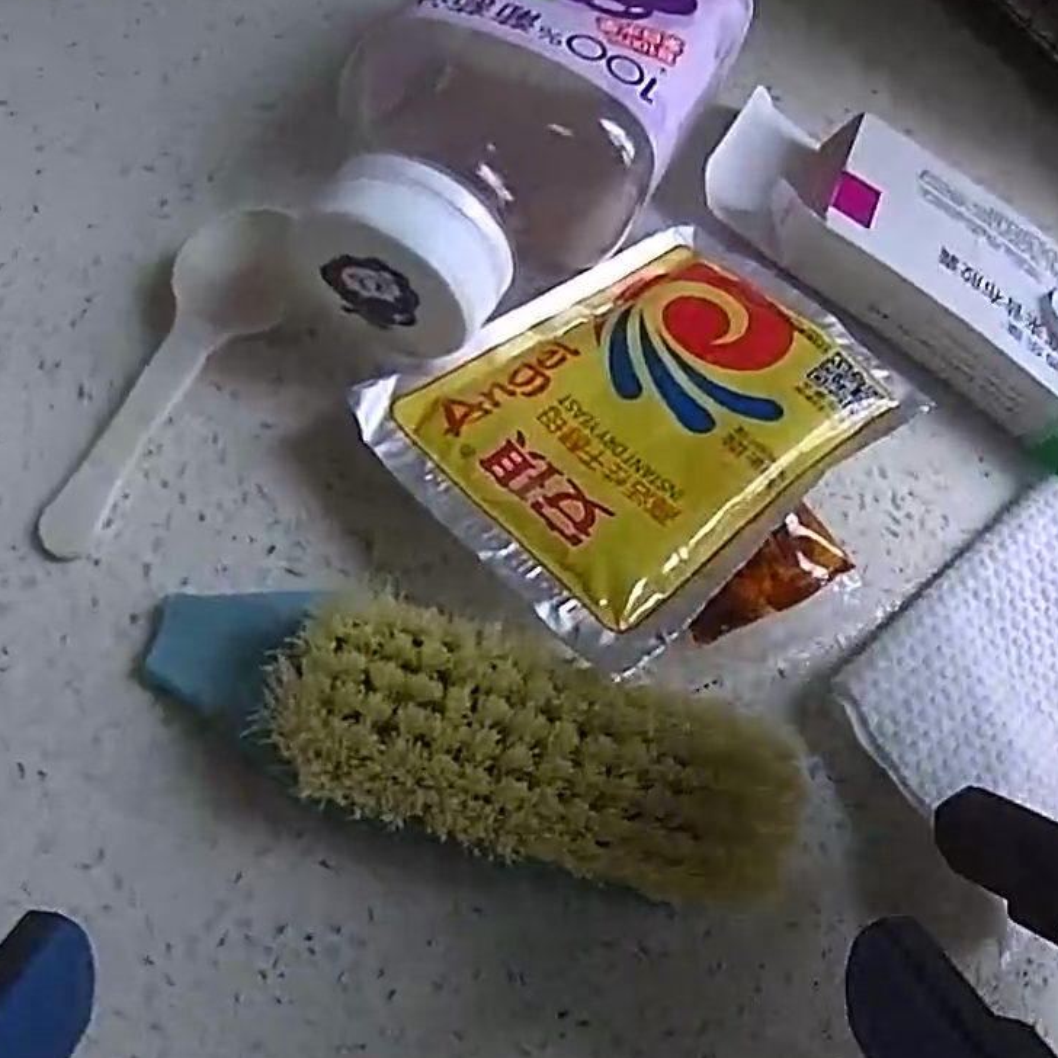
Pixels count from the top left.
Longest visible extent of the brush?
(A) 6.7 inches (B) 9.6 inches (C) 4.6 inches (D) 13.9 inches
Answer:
(C)
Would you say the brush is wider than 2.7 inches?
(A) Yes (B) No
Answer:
(B)
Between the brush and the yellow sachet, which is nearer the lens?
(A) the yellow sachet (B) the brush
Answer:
(B)
